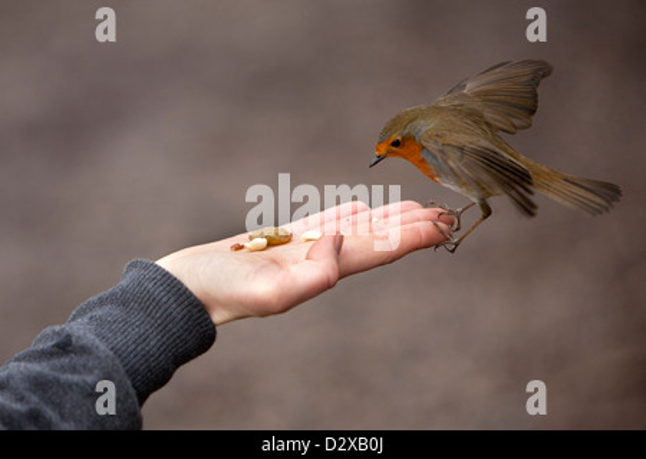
Please tell me the depth of the robin as seen from the camera. Reply in plain English.
The distance between the lens and the robin is 52.6 cm.
